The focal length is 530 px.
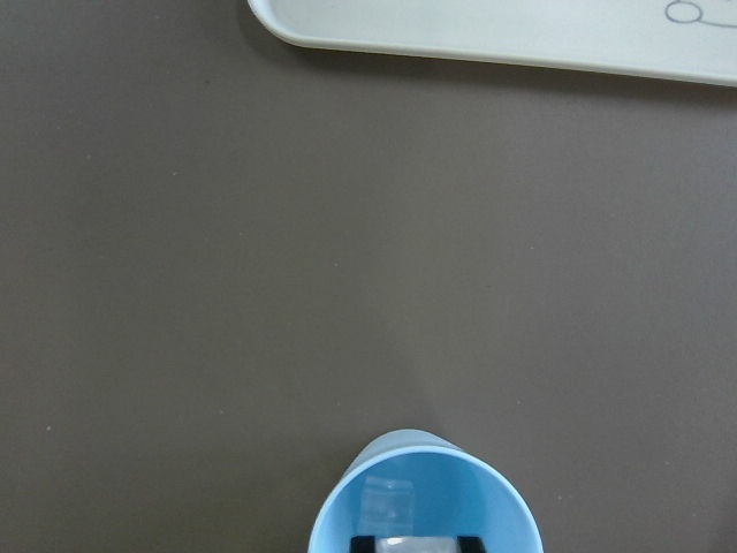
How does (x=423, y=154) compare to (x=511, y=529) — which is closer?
(x=511, y=529)

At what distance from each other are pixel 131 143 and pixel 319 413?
0.17 meters

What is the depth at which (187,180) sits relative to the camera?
269 millimetres

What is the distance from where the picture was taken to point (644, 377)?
0.26 m

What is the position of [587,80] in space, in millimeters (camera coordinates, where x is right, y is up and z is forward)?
(113, 101, 275)

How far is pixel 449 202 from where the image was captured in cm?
26.9

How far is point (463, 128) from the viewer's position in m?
0.27

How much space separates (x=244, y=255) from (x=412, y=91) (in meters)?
0.12

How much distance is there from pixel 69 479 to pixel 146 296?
94mm

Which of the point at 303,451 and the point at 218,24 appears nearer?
the point at 303,451

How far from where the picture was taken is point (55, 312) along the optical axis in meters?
0.26

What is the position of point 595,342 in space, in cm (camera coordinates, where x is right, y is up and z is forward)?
(11.1, -3.3, 26.3)

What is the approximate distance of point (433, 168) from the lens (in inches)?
10.64

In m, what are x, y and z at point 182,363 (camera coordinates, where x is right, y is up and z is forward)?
(-0.092, -0.043, 0.261)

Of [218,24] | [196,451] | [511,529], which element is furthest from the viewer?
[218,24]

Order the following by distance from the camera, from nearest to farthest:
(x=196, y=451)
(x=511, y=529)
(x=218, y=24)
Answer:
(x=511, y=529) < (x=196, y=451) < (x=218, y=24)

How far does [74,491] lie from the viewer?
25.4 centimetres

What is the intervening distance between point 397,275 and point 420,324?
0.03 m

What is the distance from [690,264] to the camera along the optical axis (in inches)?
10.49

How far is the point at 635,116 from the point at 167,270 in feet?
0.82

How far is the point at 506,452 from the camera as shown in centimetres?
25.7

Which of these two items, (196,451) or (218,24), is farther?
(218,24)

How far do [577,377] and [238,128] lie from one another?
0.21 meters
